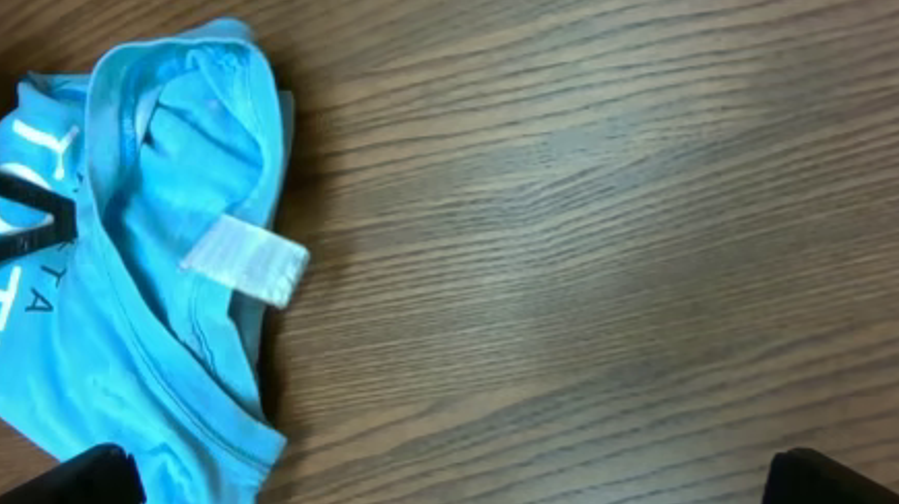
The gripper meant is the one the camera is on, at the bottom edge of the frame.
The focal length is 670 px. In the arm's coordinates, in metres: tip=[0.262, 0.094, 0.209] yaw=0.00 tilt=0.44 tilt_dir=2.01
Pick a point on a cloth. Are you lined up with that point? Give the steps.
Cloth: at (96, 345)
Going straight down, the gripper lands at: (546, 298)
Offset right in the image ≈ -0.202 m
Offset up in the image ≈ -0.023 m
Image right, in the arm's axes = (cos(yaw), sin(yaw)) = (cos(0.00), sin(0.00)) = (1.000, 0.000)
Image up, in the arm's axes = (-sin(yaw), cos(yaw)) = (0.000, 1.000)
Move = offset right × image right + offset up × image up = -0.202 × (1.000, 0.000) + (-0.023) × (0.000, 1.000) = (-0.202, -0.023) m
Target = tip + move = (0.262, 0.094) + (-0.202, -0.023) = (0.060, 0.071) m
Length of the move = √((-0.202)² + (-0.023)²) = 0.203 m
Lined up (within 0.02 m)? 0.203 ≥ 0.02, so no
